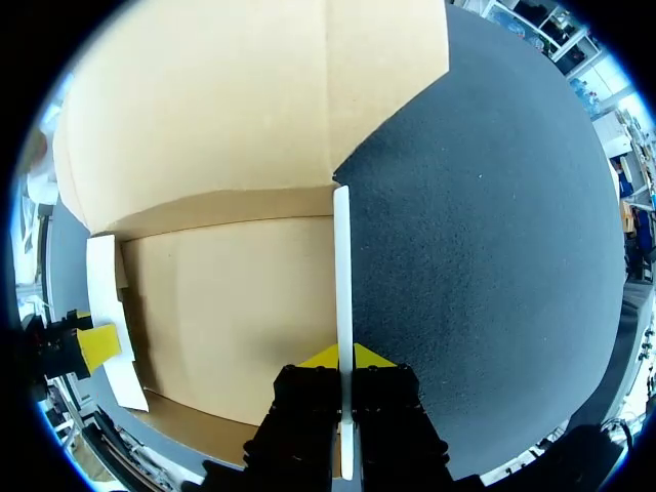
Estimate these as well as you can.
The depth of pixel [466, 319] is 10.9 cm.
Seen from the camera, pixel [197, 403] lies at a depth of 10.3 cm.
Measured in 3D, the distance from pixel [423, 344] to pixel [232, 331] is 10.7 cm.
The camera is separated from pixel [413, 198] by 10.9 cm.
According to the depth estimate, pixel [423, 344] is 10.9 cm from the camera.
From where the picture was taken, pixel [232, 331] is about 10.4 cm away.
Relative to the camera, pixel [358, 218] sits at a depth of 10.9 cm.
